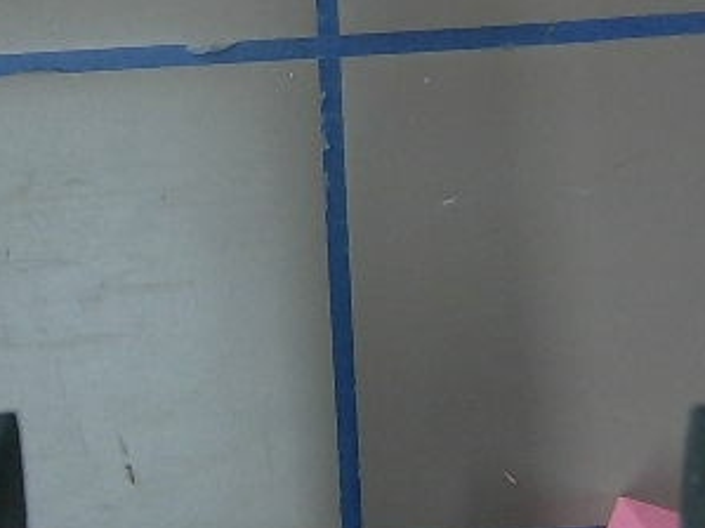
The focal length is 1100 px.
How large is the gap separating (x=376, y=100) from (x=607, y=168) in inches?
4.27

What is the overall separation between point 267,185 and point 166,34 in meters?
0.081

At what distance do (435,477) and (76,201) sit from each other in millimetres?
207

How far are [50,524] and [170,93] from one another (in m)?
0.208

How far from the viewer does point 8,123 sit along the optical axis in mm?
477

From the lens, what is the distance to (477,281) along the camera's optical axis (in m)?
0.508

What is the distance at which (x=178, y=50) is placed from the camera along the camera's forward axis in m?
0.476

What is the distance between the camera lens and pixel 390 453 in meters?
0.520

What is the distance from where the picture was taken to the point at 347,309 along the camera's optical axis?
505 millimetres

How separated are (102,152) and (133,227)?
0.037 metres

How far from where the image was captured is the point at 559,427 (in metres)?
0.524

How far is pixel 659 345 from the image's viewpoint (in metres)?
0.520

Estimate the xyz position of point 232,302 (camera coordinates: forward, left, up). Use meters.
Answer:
(0.500, 0.055, -0.017)

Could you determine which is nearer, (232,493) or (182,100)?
(182,100)

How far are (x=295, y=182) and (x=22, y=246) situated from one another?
12.6cm

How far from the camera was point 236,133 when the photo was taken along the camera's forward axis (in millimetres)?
485

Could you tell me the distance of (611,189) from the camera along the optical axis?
50.4 cm

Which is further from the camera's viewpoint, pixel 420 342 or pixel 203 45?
pixel 420 342

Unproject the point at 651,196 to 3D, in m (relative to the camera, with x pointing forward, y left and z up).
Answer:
(0.506, -0.134, 0.031)

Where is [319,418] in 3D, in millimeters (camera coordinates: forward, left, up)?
(514, 16, -70)

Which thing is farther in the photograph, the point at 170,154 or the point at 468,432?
the point at 468,432
